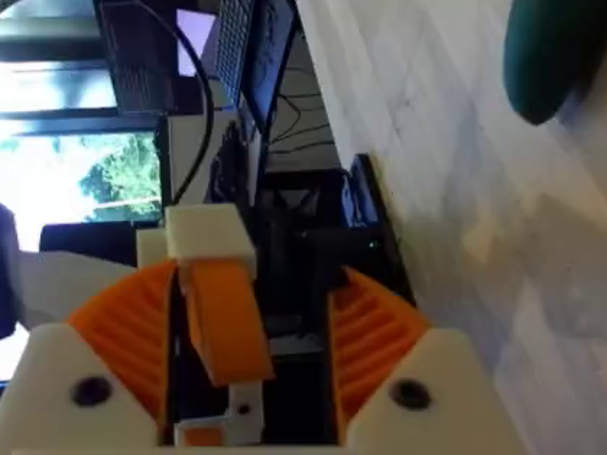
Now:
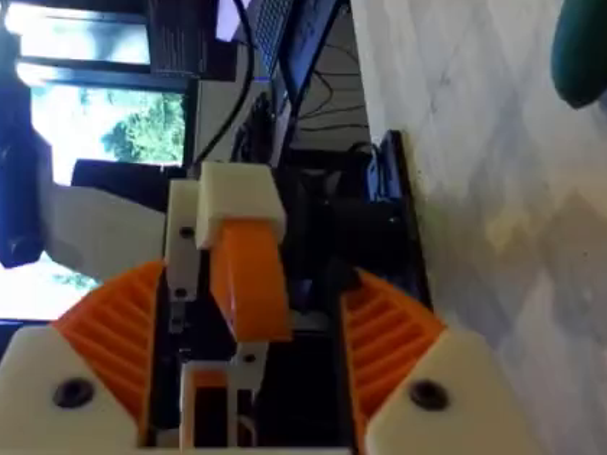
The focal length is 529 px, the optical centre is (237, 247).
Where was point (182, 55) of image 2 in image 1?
[148, 95]
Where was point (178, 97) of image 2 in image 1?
[149, 134]
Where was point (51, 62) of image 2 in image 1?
[20, 116]
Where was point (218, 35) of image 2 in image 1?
[181, 71]
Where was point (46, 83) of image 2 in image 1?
[18, 136]
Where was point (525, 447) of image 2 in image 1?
on the gripper
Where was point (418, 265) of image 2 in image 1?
[404, 288]
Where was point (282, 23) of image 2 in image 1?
[241, 56]
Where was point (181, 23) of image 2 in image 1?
[143, 65]
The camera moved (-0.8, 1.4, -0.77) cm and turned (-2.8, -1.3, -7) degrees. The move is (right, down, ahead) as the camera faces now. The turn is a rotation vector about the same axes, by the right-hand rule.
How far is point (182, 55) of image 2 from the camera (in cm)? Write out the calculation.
In image 1: (148, 95)
Lens distortion: small
Without the rotation = (148, 95) rotated by (2.8, 1.3, 7) degrees = (180, 58)
Parallax in y = 58 − 55 = 3 px, too small to triangulate
Depth ≈ 204.4 cm
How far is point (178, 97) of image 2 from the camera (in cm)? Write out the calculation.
In image 1: (149, 134)
Lens distortion: small
Without the rotation = (149, 134) rotated by (2.8, 1.3, 7) degrees = (176, 98)
Parallax in x = 176 − 178 = -2 px, too small to triangulate
Depth ≈ 315.9 cm
